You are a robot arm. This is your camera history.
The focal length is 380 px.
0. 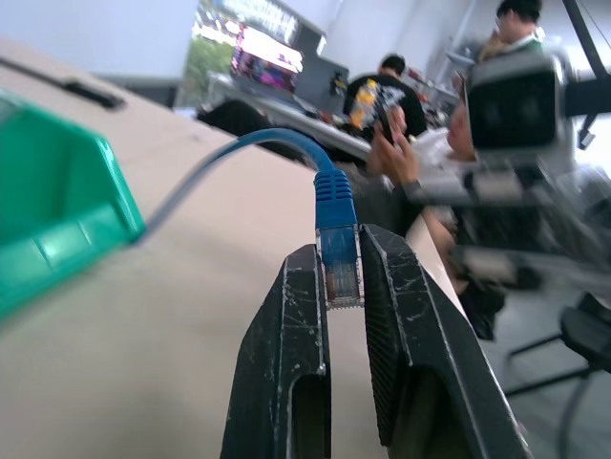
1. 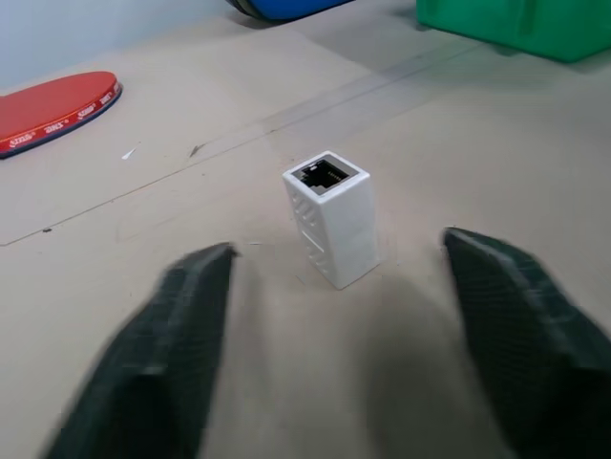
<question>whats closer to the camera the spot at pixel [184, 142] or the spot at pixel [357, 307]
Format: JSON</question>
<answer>{"answer": "spot at pixel [357, 307]"}</answer>
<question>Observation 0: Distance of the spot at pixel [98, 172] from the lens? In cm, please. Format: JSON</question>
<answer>{"answer_cm": 22.1}</answer>
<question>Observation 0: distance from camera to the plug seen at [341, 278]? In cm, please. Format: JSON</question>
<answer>{"answer_cm": 8.9}</answer>
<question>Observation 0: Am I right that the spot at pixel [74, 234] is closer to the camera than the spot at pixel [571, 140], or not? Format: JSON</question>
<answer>{"answer": false}</answer>
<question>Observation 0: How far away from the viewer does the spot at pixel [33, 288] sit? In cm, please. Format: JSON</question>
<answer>{"answer_cm": 17.5}</answer>
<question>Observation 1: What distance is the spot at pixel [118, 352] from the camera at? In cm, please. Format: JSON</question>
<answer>{"answer_cm": 6.2}</answer>
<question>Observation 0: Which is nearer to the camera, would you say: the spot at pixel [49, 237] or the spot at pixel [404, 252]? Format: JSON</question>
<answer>{"answer": "spot at pixel [404, 252]"}</answer>
